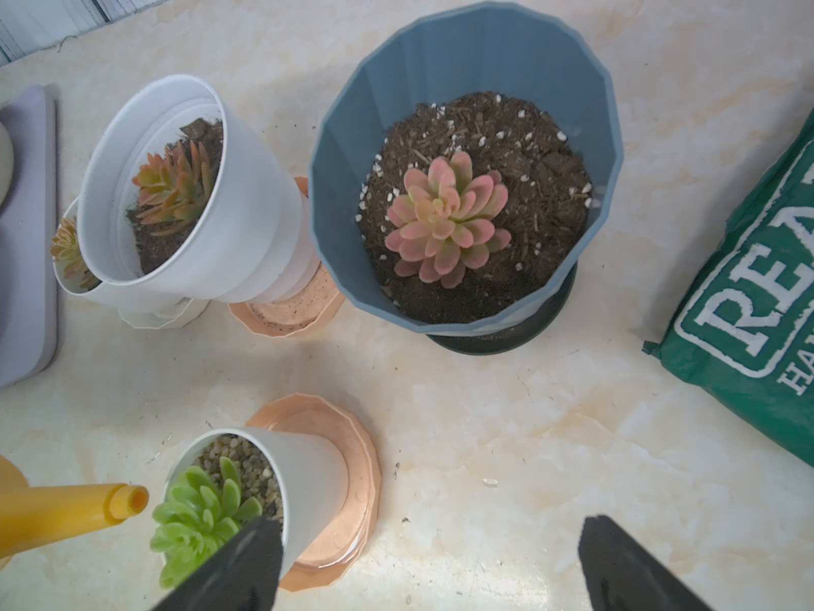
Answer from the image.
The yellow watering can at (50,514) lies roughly 0.20 meters from the fingertips.
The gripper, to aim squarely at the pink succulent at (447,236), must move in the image up.
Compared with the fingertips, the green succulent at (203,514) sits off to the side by 0.12 meters left.
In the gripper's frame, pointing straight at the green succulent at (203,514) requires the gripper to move down.
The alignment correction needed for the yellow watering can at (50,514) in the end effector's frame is 0.18 meters left and 0.06 meters down.
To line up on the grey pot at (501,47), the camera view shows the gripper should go up.
